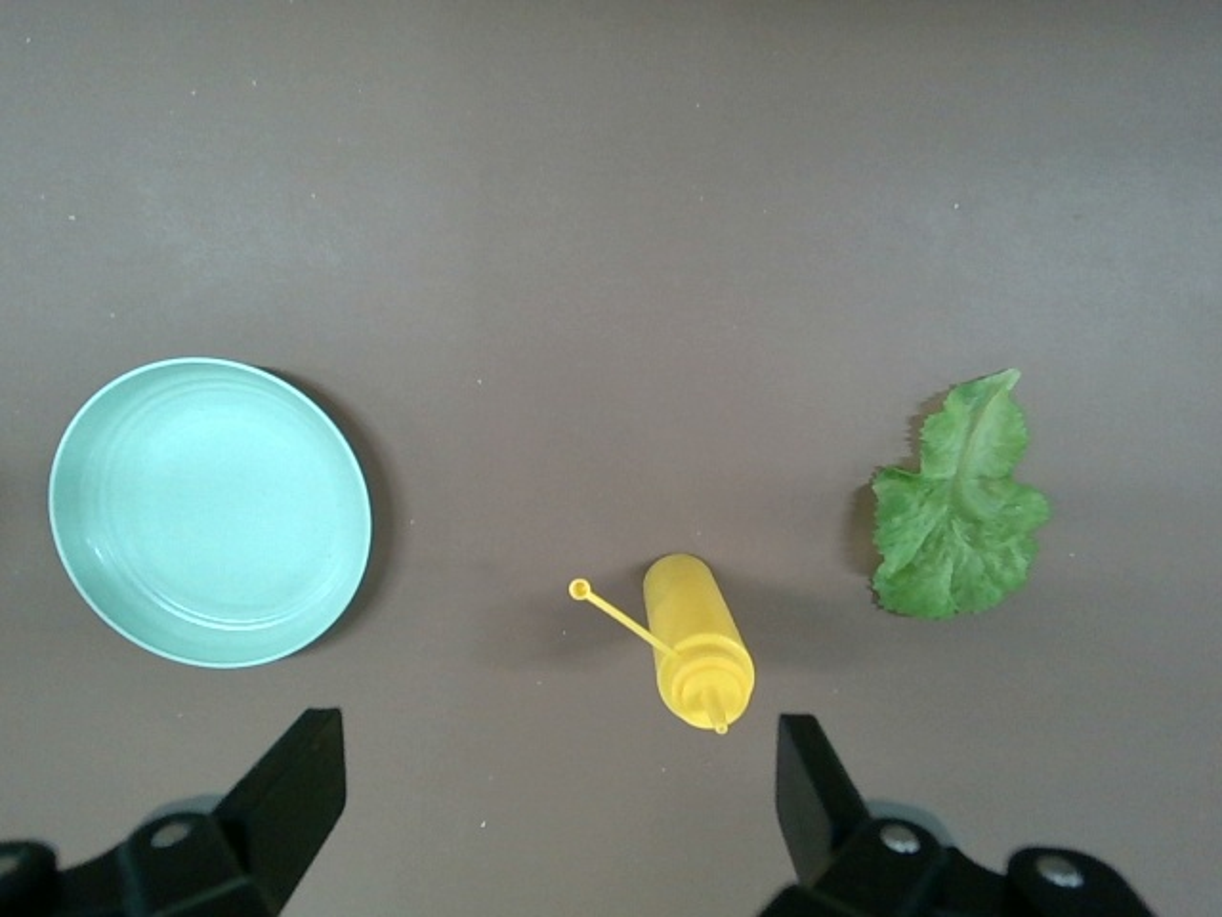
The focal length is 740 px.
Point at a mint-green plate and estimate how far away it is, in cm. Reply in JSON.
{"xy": [214, 524], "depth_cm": 47.7}
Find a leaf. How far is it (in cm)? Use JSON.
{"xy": [957, 520], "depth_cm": 47.9}
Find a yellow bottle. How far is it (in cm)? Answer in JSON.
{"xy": [707, 673], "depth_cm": 34.7}
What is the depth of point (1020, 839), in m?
0.53
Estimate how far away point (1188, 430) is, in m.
0.48
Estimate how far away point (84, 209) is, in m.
0.45
